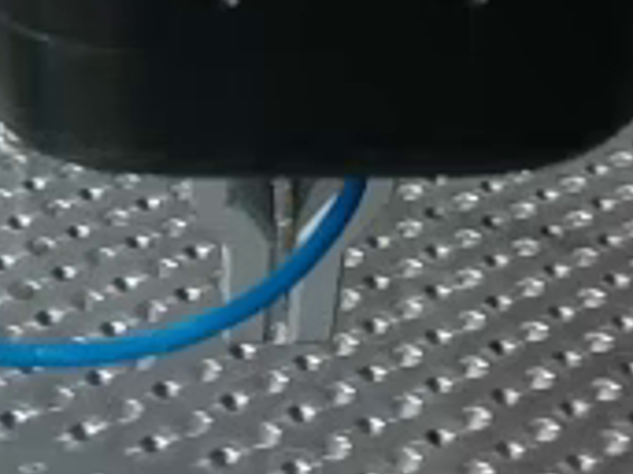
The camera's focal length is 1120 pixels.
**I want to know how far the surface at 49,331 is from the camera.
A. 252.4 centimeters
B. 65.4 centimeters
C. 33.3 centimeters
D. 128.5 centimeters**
C. 33.3 centimeters

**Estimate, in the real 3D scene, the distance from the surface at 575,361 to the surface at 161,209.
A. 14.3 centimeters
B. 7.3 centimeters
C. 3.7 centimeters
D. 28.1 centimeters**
A. 14.3 centimeters

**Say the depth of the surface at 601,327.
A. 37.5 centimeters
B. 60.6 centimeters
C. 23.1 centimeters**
A. 37.5 centimeters

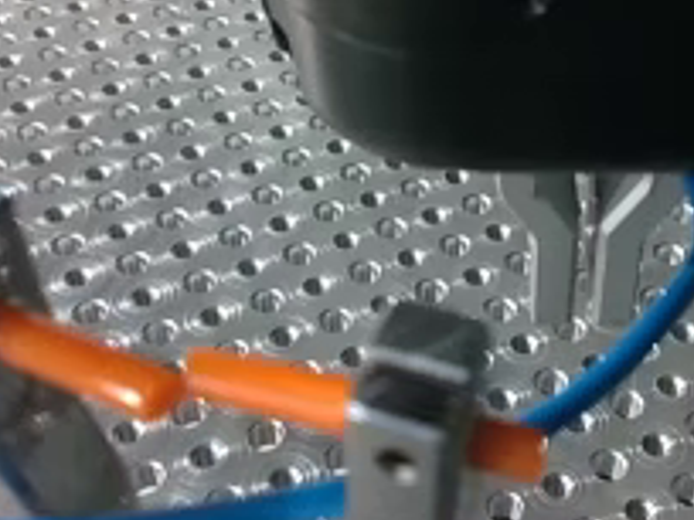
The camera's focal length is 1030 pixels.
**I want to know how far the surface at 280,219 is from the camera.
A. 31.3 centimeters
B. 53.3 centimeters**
A. 31.3 centimeters

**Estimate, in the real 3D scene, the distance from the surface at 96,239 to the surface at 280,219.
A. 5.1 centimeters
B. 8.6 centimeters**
A. 5.1 centimeters

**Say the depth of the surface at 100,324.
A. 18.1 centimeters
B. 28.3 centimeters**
B. 28.3 centimeters

